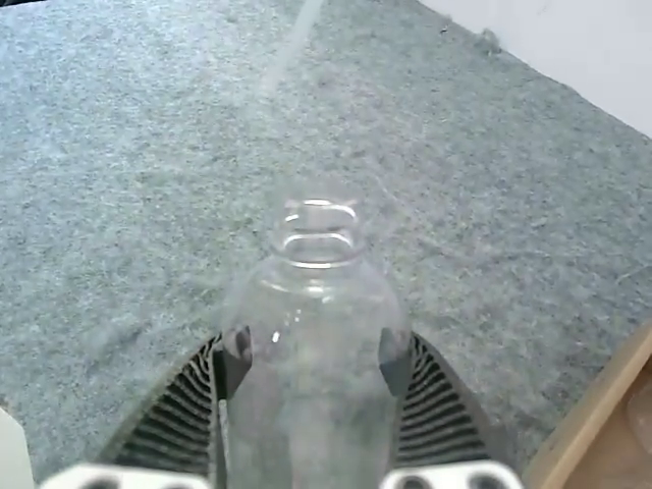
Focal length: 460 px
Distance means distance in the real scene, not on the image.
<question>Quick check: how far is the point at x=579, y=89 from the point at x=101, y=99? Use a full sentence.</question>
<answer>The Euclidean distance from the point at x=579, y=89 to the point at x=101, y=99 measures 37.9 centimetres.</answer>
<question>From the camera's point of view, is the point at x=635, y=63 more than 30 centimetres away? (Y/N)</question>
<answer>Y</answer>
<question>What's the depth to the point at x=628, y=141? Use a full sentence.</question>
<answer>The range from the camera to the point at x=628, y=141 is 35.5 centimetres.</answer>
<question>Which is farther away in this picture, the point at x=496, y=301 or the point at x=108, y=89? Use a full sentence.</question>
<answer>As for the point at x=496, y=301 and the point at x=108, y=89, the farther away is the point at x=108, y=89.</answer>
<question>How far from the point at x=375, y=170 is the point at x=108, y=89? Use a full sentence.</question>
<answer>The distance of the point at x=108, y=89 from the point at x=375, y=170 is about 20.4 centimetres.</answer>
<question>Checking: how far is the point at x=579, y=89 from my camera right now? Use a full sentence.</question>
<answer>The point at x=579, y=89 lies at roughly 39.1 centimetres from the camera.</answer>
